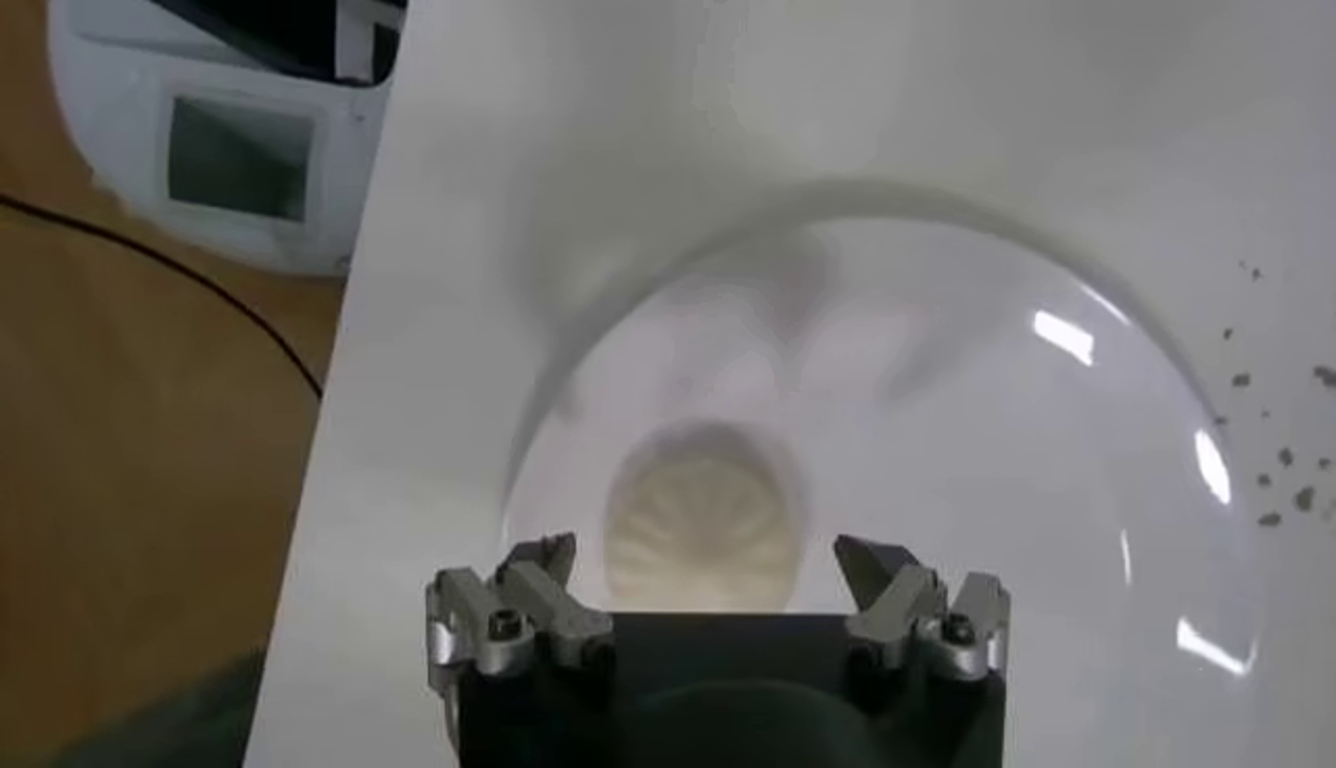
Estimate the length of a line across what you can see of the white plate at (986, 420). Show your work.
Physical size ~ 30.2 cm
Edge pixels: (597, 344), (1255, 597)
Apparent size = sqrt((1255 - 597)**2 + (597 - 344)**2) = 705 px
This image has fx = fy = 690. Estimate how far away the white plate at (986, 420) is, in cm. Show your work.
Distance = focal length * physical size / apparent size = 690 * 30.2 / 705 = 29.6 cm
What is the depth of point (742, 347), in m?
0.294
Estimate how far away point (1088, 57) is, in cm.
31.5
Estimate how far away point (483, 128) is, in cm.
30.7
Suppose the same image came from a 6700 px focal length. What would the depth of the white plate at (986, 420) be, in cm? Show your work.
Distance = focal length * physical size / apparent size = 6700 * 30.2 / 705 = 287.0 cm
